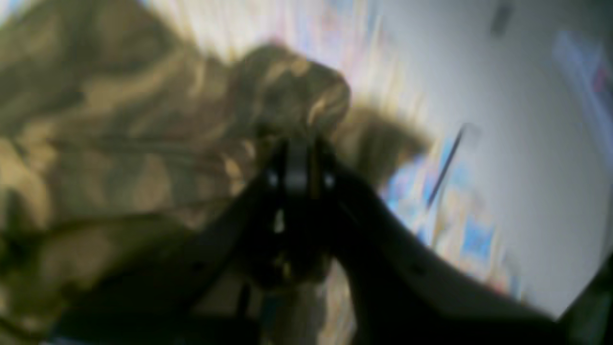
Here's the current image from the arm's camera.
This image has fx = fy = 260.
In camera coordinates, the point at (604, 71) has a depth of 32.6 centimeters.
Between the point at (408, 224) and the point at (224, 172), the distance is 14.1 centimeters.
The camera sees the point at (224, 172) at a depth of 16.7 centimeters.
